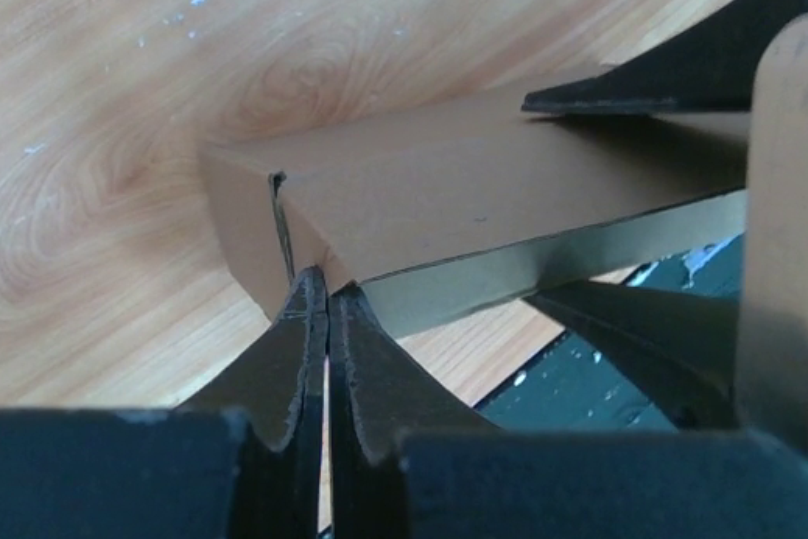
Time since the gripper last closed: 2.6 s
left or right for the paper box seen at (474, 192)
Right
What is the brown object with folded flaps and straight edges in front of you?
It is a cardboard box.
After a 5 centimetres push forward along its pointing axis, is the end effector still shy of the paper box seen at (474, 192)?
No
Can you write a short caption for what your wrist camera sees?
Dark gripper fingers work at a brown cardboard box on a wood-grain surface.
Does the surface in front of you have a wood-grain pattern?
Yes, the surface shows a light wood-grain pattern.
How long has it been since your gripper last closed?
It has been 2.6 s since my gripper last closed.
